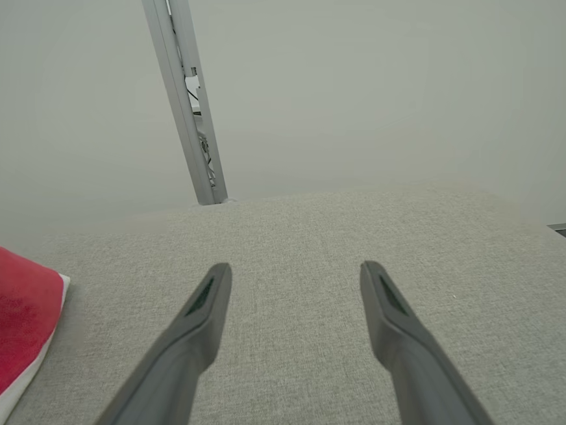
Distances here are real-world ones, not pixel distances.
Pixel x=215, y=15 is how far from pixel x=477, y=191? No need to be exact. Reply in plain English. Estimated: 50 centimeters.
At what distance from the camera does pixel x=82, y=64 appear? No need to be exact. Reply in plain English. Estimated at 58 centimeters.
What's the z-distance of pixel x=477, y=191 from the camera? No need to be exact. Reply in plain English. Roughly 39 centimeters from the viewpoint.
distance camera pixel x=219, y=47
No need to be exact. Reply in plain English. 60 centimeters.
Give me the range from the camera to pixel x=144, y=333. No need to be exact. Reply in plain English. Pixel x=144, y=333 sits about 21 centimeters away.
